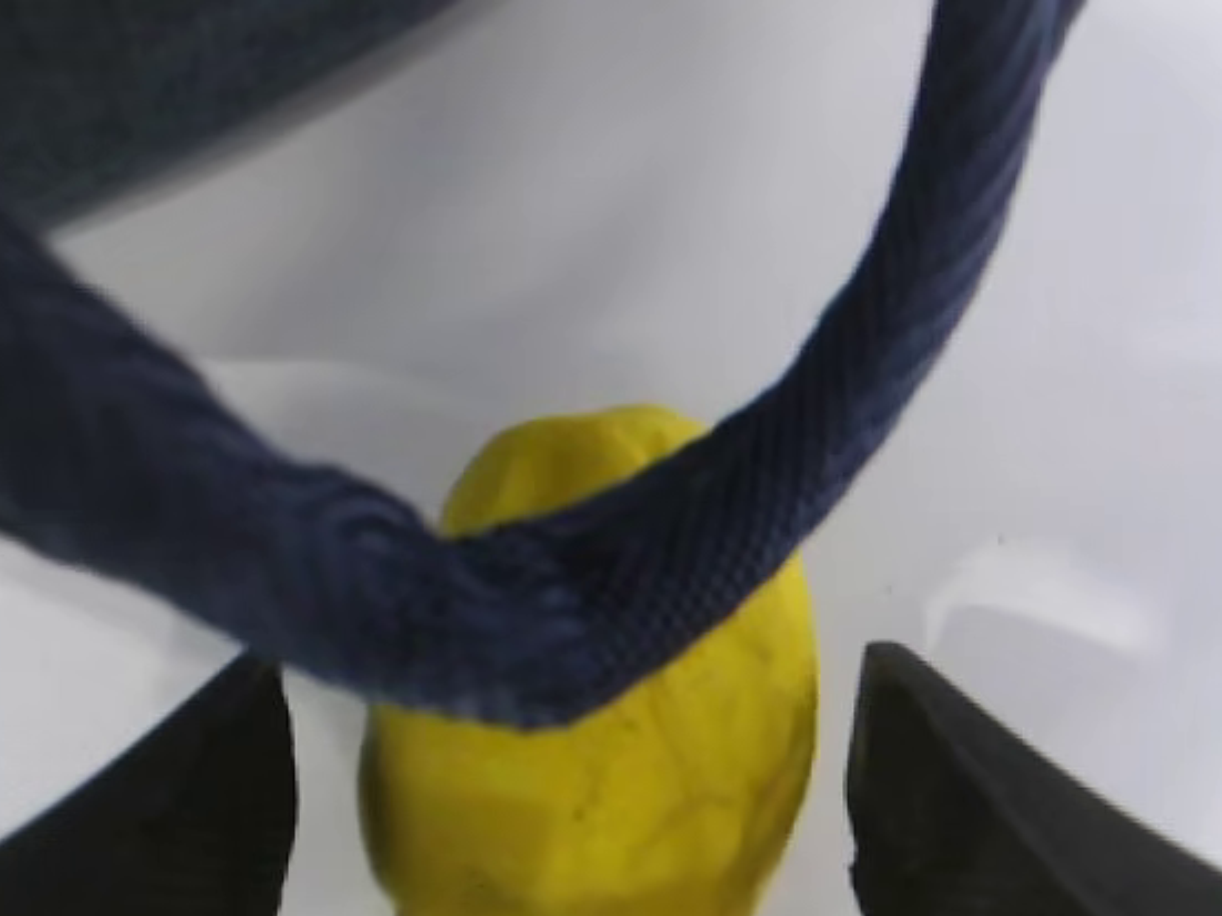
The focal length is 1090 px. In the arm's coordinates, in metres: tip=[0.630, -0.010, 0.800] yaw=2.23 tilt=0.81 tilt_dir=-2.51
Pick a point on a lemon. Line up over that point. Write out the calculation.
Lemon: at (568, 874)
Where the gripper would land: (566, 720)
Gap right in the picture ≈ -0.001 m
Gap up in the picture ≈ -0.017 m
Picture right, in the arm's axes = (cos(yaw), sin(yaw)) = (cos(2.23), sin(2.23)) = (-0.612, 0.790)
Picture up, in the arm's axes = (-sin(yaw), cos(yaw)) = (-0.790, -0.612)
Move = gap right × picture right + gap up × picture up = -0.001 × (-0.612, 0.790) + (-0.017) × (-0.790, -0.612) = (0.014, 0.010) m
Target = tip + move = (0.630, -0.010) + (0.014, 0.010) = (0.644, 0.000) m
Distance to move = √(0.014² + 0.010²) = 0.017 m
Already lined up (within 0.02 m)? 0.017 < 0.02, so yes
